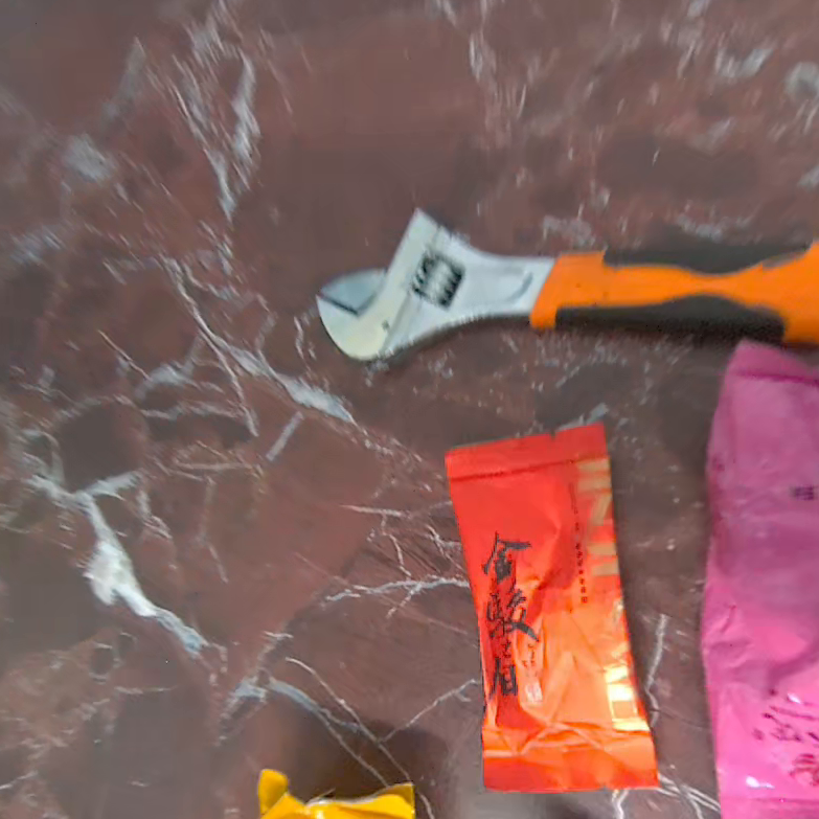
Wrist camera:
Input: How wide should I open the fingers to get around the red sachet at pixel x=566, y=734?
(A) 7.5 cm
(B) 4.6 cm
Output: B
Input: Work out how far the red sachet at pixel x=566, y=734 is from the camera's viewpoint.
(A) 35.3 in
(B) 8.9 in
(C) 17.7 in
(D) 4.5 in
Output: B
